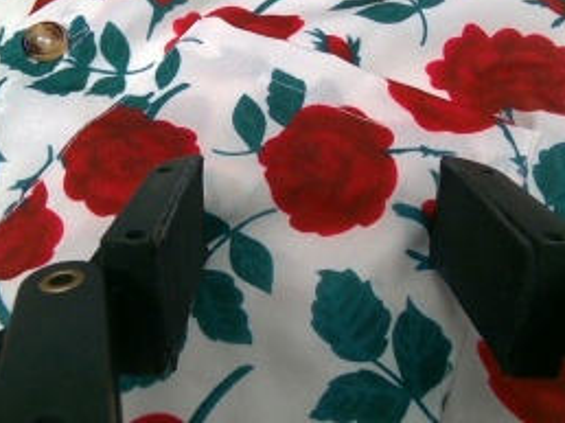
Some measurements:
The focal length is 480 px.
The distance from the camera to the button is 0.137m.
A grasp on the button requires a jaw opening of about 0.013m.
